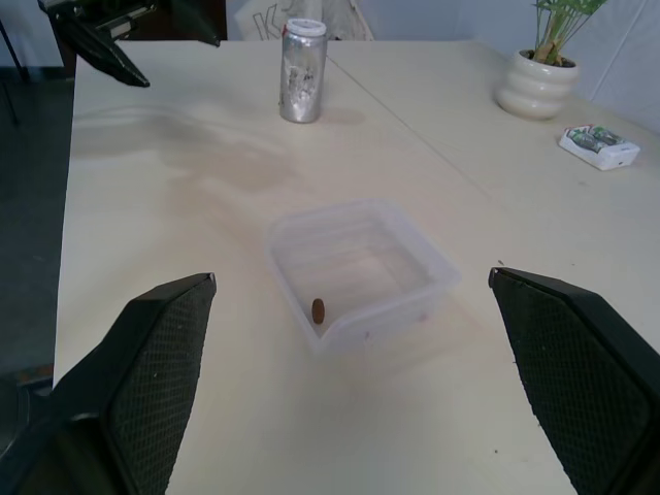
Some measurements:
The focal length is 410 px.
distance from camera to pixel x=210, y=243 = 33cm
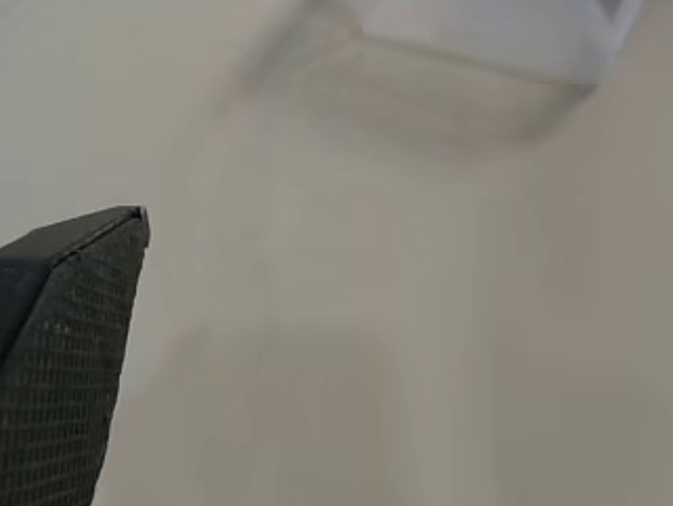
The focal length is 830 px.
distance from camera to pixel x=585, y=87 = 25cm
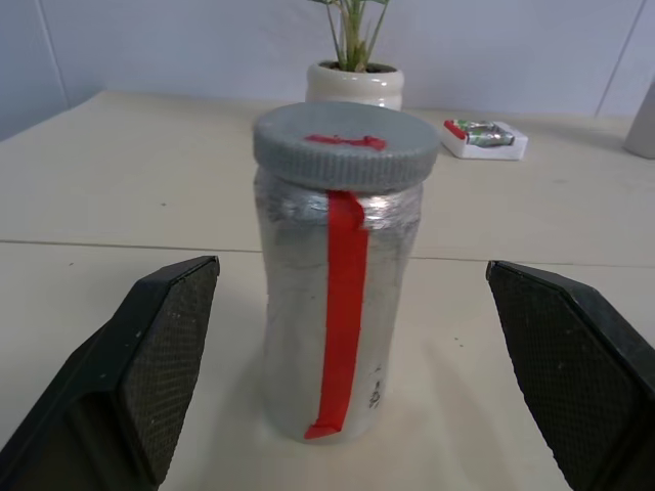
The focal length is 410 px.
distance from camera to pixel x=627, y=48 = 56cm
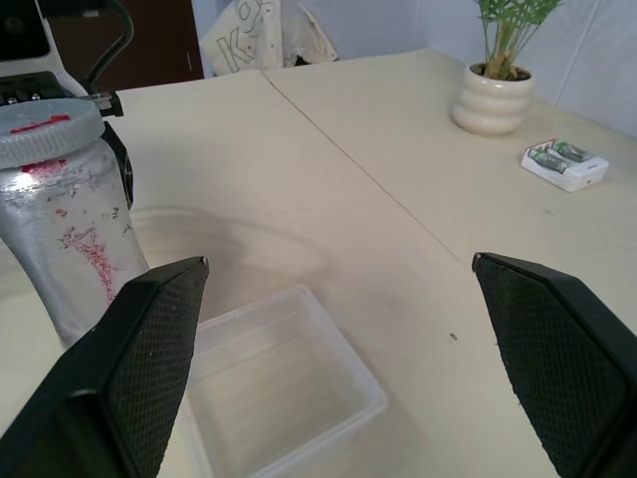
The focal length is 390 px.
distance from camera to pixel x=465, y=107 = 54cm
